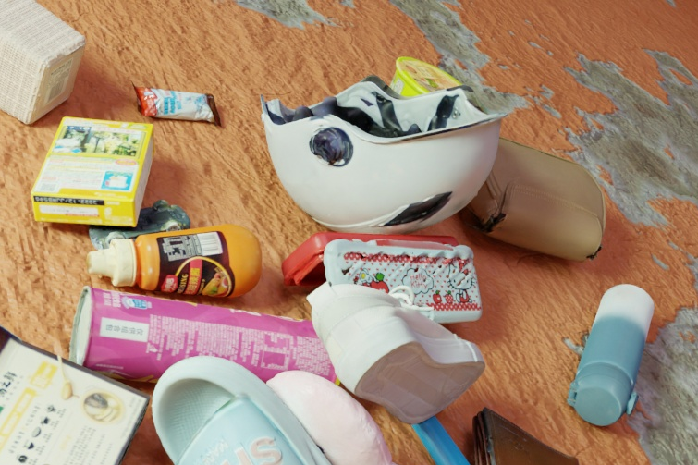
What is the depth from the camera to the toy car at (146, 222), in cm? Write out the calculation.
Edge pixels: (89, 234), (185, 211)
Physical size parallel to the image plane ≈ 8.9 cm
Size in the image = √((185 − 89)² + (234 − 211)²) = 99 px
Focal length ≈ 850 px
Depth = focal length × physical size ÷ size in the image = 850 × 8.9 ÷ 99 = 76.4 cm
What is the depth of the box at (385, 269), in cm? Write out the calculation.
Edge pixels: (283, 275), (477, 280)
Physical size parallel to the image plane ≈ 19.2 cm
Size in the image = √((477 − 283)² + (280 − 275)²) = 194 px
Depth = focal length × physical size ÷ size in the image = 850 × 19.2 ÷ 194 = 84.1 cm
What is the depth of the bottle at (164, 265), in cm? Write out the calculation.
Edge pixels: (87, 261), (261, 261)
Physical size parallel to the image plane ≈ 15.3 cm
Size in the image = 261 − 87 = 174 px
Depth = focal length × physical size ÷ size in the image = 850 × 15.3 ÷ 174 = 74.7 cm
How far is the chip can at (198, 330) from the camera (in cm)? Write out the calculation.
Edge pixels: (73, 326), (333, 367)
Physical size parallel to the image plane ≈ 21.3 cm
Size in the image = √((333 − 73)² + (367 − 326)²) = 263 px
Depth = focal length × physical size ÷ size in the image = 850 × 21.3 ÷ 263 = 68.8 cm
